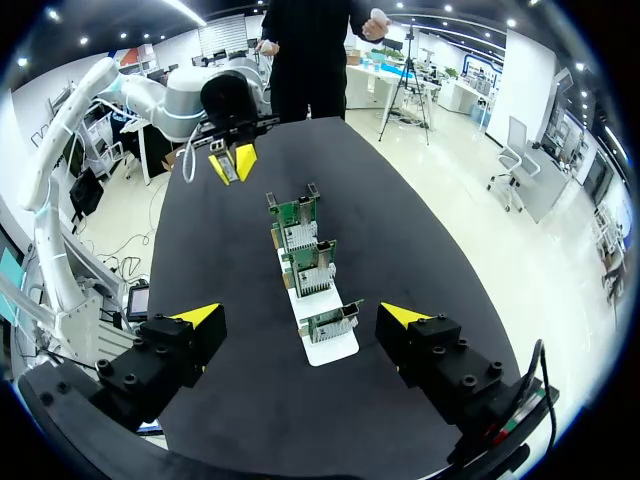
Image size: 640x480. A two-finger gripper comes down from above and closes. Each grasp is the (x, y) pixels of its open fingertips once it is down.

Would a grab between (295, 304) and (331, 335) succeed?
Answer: No

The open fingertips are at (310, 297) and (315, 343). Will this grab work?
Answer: Yes

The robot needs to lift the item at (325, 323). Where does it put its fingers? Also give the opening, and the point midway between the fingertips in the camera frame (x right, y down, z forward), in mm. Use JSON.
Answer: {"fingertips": [[343, 293], [347, 340]], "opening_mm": 54, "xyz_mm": [39, 87, 210]}

